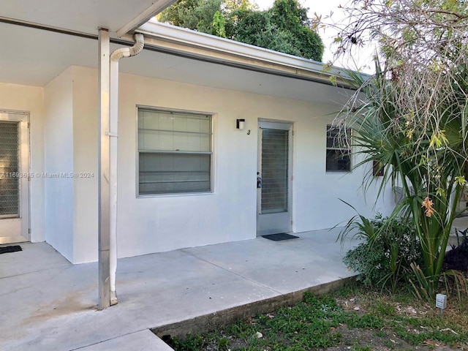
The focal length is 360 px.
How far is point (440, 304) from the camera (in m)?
3.674
